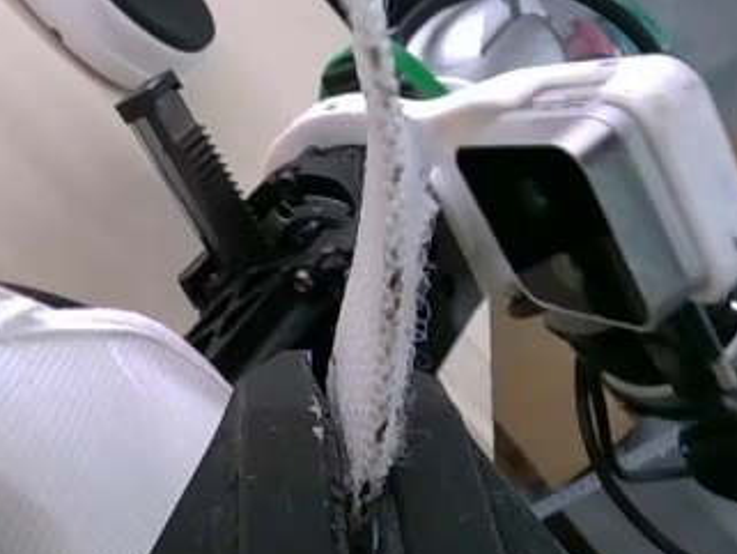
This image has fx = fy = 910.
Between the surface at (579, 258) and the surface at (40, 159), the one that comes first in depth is the surface at (579, 258).
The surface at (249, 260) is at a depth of 20cm.
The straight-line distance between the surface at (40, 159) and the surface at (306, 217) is 11cm.
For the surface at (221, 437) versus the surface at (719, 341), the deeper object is the surface at (719, 341).
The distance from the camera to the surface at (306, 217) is 20cm.
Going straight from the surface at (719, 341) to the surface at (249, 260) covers 17cm.
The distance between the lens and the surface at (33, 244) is 24cm.
